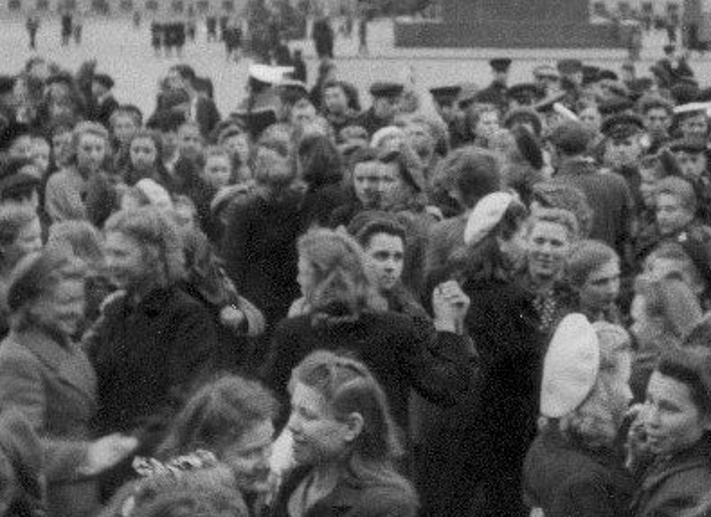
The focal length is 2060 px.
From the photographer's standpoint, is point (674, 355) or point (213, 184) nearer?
point (674, 355)

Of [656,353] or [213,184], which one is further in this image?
[213,184]

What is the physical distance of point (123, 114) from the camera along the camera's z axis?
1168 cm

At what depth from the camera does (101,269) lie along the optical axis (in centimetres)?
670

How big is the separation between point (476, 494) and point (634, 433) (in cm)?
195

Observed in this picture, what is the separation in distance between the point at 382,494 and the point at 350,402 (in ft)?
0.69

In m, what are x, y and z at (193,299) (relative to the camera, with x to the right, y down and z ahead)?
(-0.48, 0.12, 6.19)

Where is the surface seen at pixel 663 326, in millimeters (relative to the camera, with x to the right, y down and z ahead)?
(840, 188, 5609)

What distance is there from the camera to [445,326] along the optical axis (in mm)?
6304

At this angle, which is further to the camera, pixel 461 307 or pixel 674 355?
pixel 461 307

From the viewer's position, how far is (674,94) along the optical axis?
1586 centimetres

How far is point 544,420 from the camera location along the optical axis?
187 inches

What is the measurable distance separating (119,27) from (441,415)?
66.7 m

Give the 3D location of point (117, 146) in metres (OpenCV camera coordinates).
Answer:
(-1.28, -0.60, 11.22)

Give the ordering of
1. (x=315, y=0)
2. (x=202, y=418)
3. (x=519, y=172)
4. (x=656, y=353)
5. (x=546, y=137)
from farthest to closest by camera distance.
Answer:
(x=315, y=0), (x=546, y=137), (x=519, y=172), (x=656, y=353), (x=202, y=418)

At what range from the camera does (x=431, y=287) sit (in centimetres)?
728

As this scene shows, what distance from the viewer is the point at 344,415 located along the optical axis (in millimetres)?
4434

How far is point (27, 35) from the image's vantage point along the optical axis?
175 feet

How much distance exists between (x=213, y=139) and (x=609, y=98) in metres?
2.89

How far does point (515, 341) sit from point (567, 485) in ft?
6.78

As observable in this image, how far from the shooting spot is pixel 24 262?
575 centimetres

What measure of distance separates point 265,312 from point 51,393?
2919mm

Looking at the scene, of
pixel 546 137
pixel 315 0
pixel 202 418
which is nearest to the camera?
pixel 202 418
